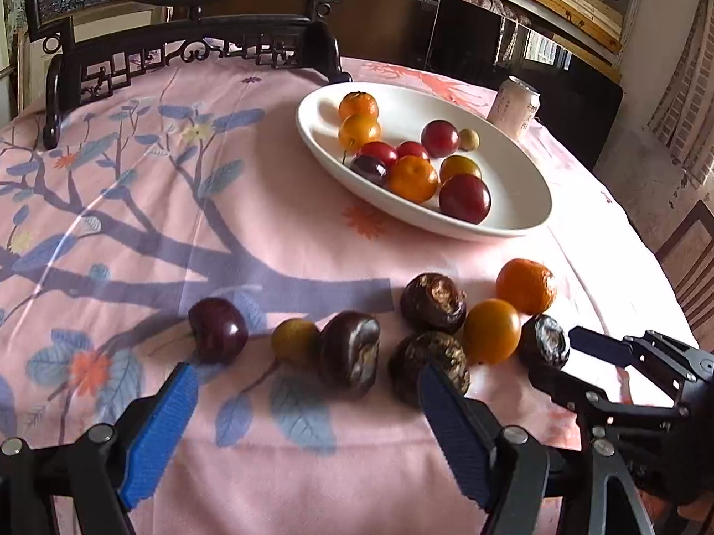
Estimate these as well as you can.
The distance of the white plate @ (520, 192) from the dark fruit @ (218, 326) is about 31.0 cm.
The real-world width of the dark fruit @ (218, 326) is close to 2.5 cm.
